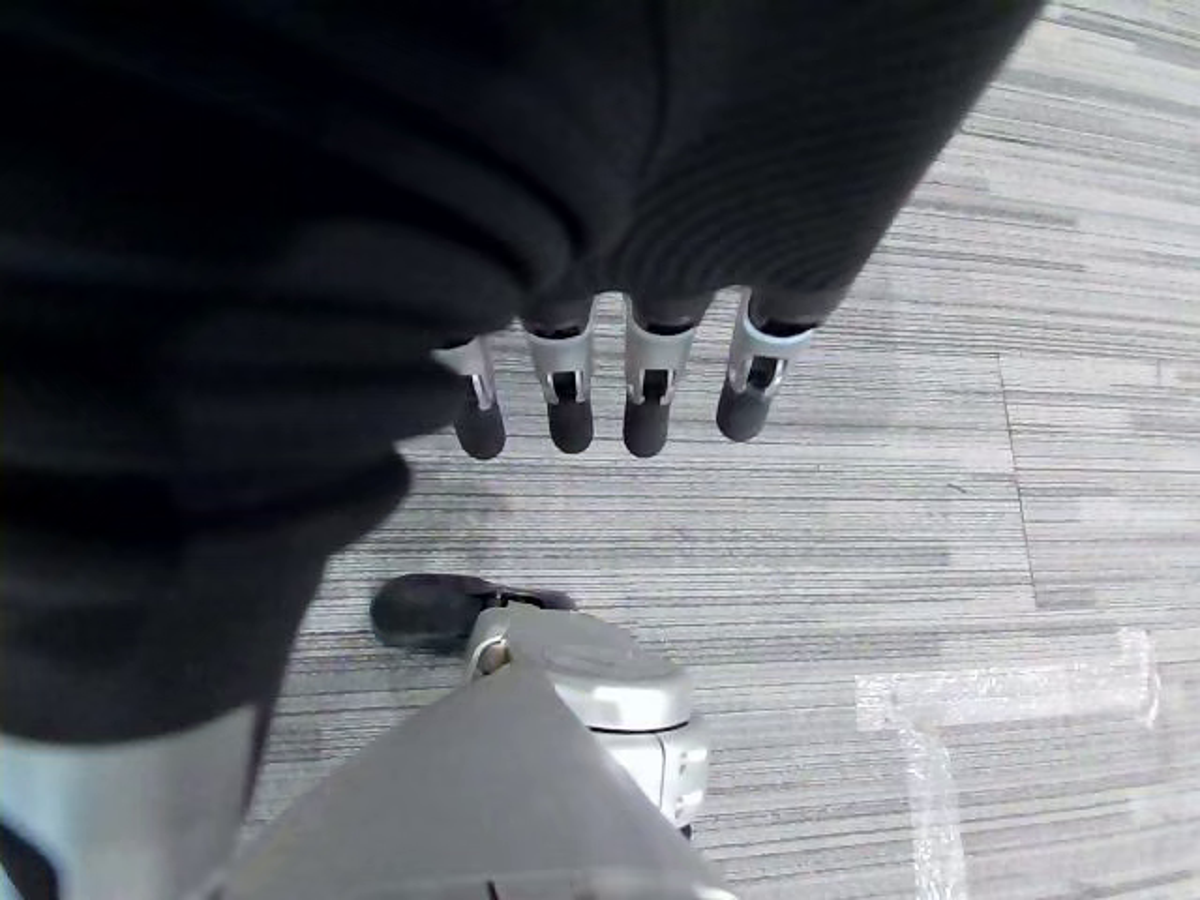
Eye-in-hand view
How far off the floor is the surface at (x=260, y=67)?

52.9 cm

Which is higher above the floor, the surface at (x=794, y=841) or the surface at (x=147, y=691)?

the surface at (x=147, y=691)

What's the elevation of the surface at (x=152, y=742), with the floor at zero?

48.2 cm

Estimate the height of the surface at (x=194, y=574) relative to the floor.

49.7 cm

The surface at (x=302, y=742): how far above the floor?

1.5 cm

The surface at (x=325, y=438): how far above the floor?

50.2 cm

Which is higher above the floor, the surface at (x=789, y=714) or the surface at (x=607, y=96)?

the surface at (x=607, y=96)

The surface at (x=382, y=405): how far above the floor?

49.9 cm

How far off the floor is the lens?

57.1 cm

